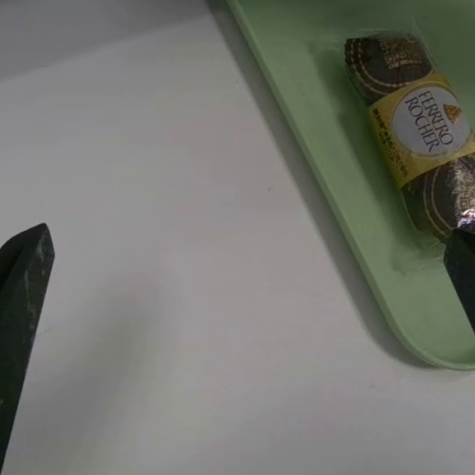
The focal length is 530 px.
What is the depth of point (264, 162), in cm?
26.9
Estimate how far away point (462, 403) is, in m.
0.247
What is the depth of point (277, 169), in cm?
26.8
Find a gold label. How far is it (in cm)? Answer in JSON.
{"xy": [421, 125], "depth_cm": 24.5}
